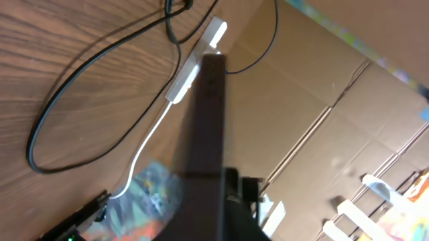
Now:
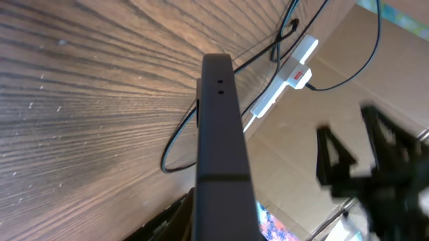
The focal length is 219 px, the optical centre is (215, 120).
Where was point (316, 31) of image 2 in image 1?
[226, 14]
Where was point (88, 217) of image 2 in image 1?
out of view
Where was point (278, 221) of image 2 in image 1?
hidden
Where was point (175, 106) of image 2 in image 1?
[13, 93]
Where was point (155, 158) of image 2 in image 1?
[13, 160]
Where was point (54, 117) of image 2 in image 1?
out of view
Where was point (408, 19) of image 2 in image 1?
[311, 8]
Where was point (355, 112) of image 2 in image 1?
[274, 93]
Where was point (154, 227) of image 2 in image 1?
[57, 235]
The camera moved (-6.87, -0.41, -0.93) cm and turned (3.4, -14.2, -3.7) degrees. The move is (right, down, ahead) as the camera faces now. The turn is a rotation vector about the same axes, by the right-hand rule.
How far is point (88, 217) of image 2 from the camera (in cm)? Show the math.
Same point in image 1: out of view, so can't triangulate
Depth ≈ 21.5 cm
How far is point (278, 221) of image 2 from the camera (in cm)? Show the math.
Same point in image 1: hidden, so can't triangulate
Depth ≈ 91.1 cm
